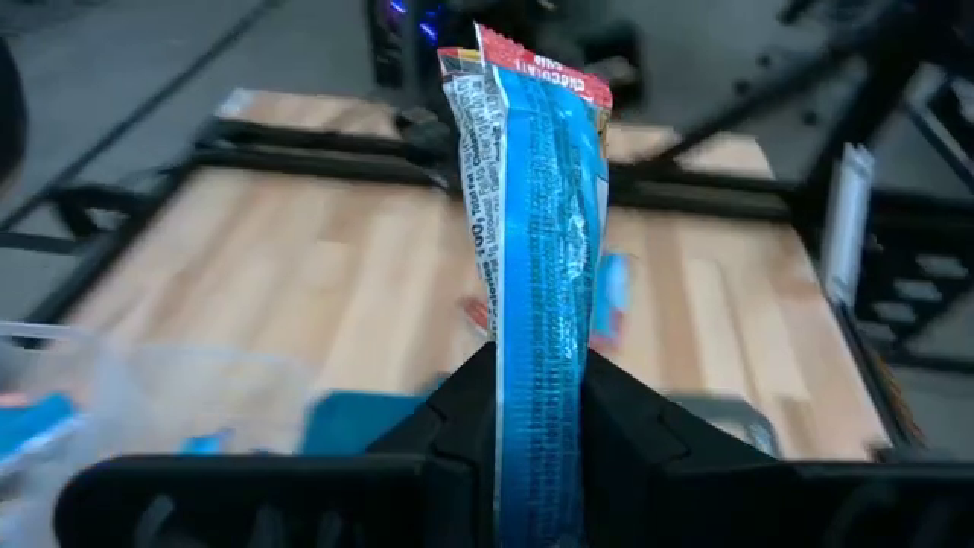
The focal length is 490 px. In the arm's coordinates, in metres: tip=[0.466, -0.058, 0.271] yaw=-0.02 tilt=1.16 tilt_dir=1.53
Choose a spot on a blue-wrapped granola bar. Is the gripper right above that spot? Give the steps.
Blue-wrapped granola bar: pixel (531, 213)
Where the gripper would land: (536, 365)
Offset right in the image ≈ -0.004 m
Offset up in the image ≈ 0.007 m
Image right, in the arm's axes = (cos(yaw), sin(yaw)) = (cos(-0.02), sin(-0.02)) = (1.000, -0.020)
Image up, in the arm's axes = (-sin(yaw), cos(yaw)) = (0.020, 1.000)
Move = offset right × image right + offset up × image up = -0.004 × (1.000, -0.020) + 0.007 × (0.020, 1.000) = (-0.004, 0.007) m
Goal = tip + move = (0.466, -0.058) + (-0.004, 0.007) = (0.462, -0.051) m
Distance to move = √((-0.004)² + 0.007²) = 0.008 m
Lined up (within 0.02 m)? 0.008 < 0.02, so yes
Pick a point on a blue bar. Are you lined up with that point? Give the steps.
Blue bar: pixel (536, 379)
Where the gripper would land: (536, 365)
Offset right in the image ≈ -0.003 m
Offset up in the image ≈ -0.018 m
Image right, in the arm's axes = (cos(yaw), sin(yaw)) = (cos(-0.02), sin(-0.02)) = (1.000, -0.020)
Image up, in the arm's axes = (-sin(yaw), cos(yaw)) = (0.020, 1.000)
Move = offset right × image right + offset up × image up = -0.003 × (1.000, -0.020) + (-0.018) × (0.020, 1.000) = (-0.003, -0.018) m
Goal = tip + move = (0.466, -0.058) + (-0.003, -0.018) = (0.463, -0.076) m
Distance to move = √((-0.003)² + (-0.018)²) = 0.018 m
Lined up (within 0.02 m)? 0.018 < 0.02, so yes
